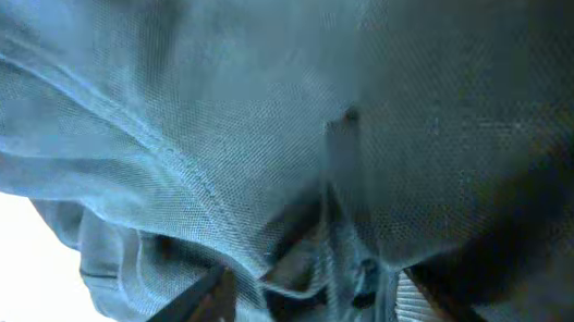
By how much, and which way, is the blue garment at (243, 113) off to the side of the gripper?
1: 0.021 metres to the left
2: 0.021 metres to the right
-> 1
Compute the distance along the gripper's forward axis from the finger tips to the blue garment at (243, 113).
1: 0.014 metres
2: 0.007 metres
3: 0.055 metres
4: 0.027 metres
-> 4
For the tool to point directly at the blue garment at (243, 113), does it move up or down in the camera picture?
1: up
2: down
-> 1
